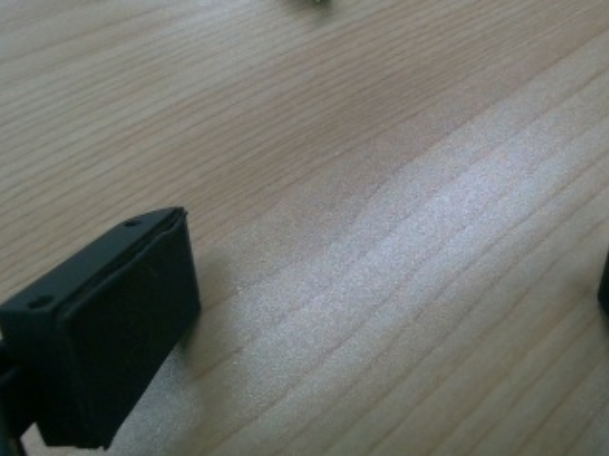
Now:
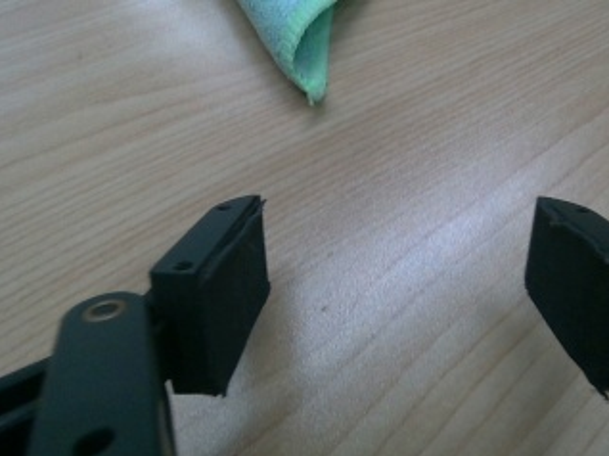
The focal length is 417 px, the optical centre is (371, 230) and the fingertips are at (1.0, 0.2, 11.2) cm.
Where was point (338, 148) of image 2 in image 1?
[346, 49]
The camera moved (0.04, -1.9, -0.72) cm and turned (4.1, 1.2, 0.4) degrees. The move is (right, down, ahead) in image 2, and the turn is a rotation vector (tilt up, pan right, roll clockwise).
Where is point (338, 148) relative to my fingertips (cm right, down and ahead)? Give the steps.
Match in image 1: (346, 49)
Lens distortion: small
Corrected for the turn = (346, 49) rotated by (-4.1, -1.2, -0.4) degrees = (337, 83)
Shift in y = 83 - 148 = -65 px
Pixels from centre = 83 - 230 = -147 px
Depth = (focal length · move down - pixels from centre · move ahead) / shift = (417 · (-1.9) - (-147) · (-0.72)) / (-65) = (-792.3 - 105.84) / (-65) = -898.14 / (-65) = 13.8 cm
Right of the camera = (x - centre x) · depth / focal length = (338 - 371) · 13.8 / 417 = -1.1 cm
Down from the camera = (y - centre y) · depth / focal length = (148 - 230) · 13.8 / 417 = -2.7 cm
Offset = (right, down, depth) - fingertips = (-1.1, -2.7, 13.8) - (1.0, 0.2, 11.2) = (-2.1, -2.9, 2.6) cm
Would the fingertips close on that exact spot? no
